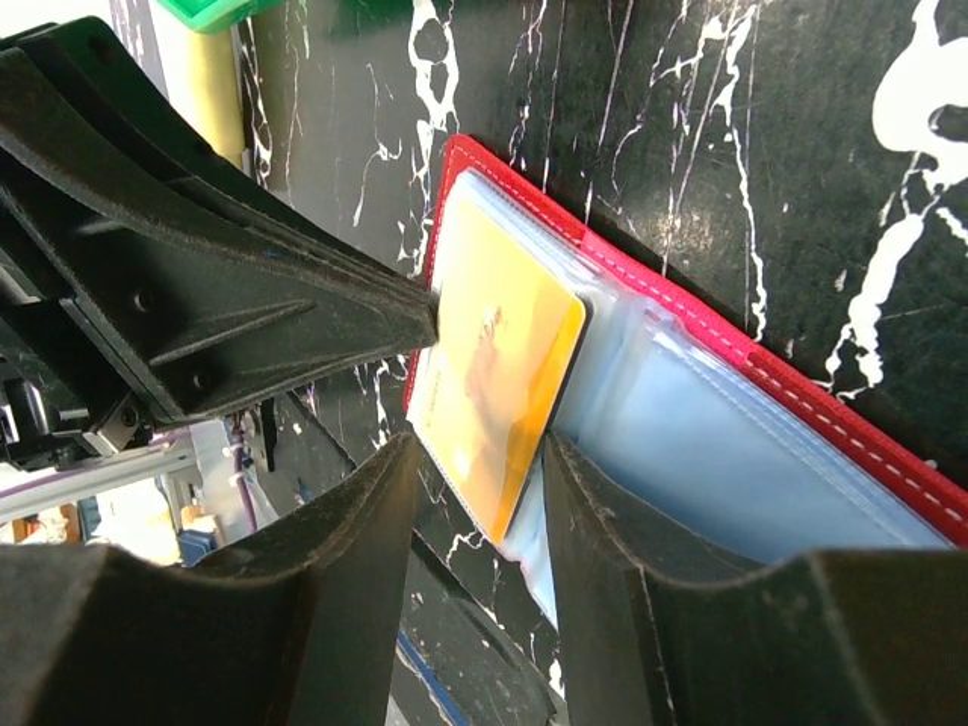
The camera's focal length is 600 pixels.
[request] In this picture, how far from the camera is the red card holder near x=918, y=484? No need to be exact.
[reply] Around 9 centimeters.
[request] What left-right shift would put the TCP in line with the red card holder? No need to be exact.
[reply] 7 centimeters right.
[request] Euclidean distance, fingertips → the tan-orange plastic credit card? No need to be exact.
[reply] Around 2 centimeters.
